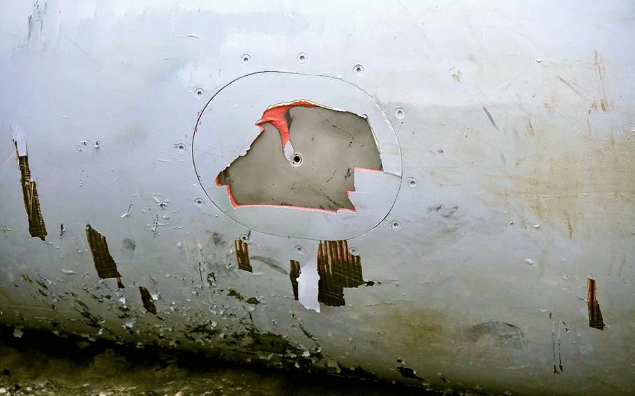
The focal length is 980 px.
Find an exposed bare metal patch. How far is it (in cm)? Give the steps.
Position in the image: (302, 159)
Endpoints: (217, 185), (373, 136)
Span in pixels = √((373 - 217)² + (185 - 136)²) = 164 px
Physical span ≈ 17.5 cm
Distance = focal length · physical span / span in pixels = 980 · 17.5 / 164 = 104.6 cm
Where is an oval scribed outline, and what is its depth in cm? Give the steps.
Position in the image: (308, 74)
Endpoints: (193, 135), (400, 162)
Span in pixels = √((400 - 193)² + (162 - 135)²) = 209 px
Physical span ≈ 21.8 cm
Distance = focal length · physical span / span in pixels = 980 · 21.8 / 209 = 102.2 cm
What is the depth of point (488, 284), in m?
1.058
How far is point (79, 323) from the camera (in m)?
1.266
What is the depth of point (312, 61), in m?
1.023
